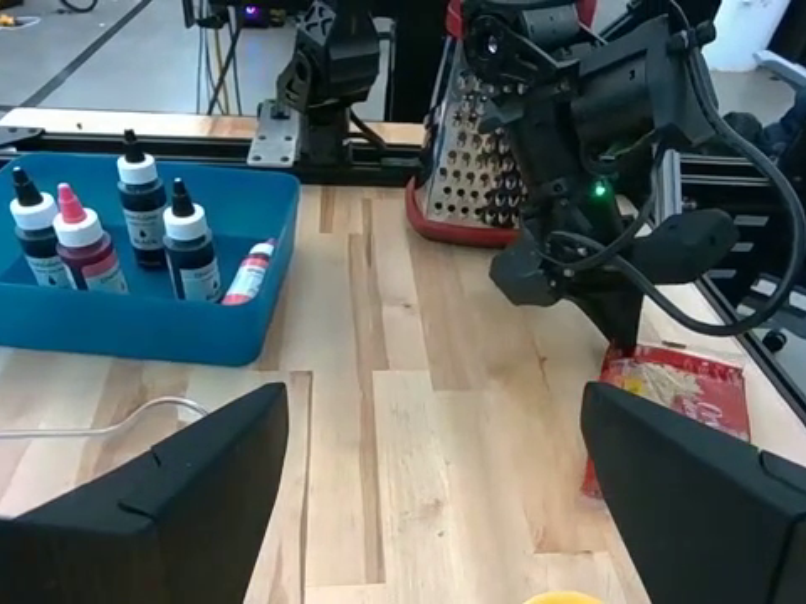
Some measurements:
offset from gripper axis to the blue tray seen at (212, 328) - left by 13.1 cm and down by 8.3 cm
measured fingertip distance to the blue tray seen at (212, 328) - 28.7 cm
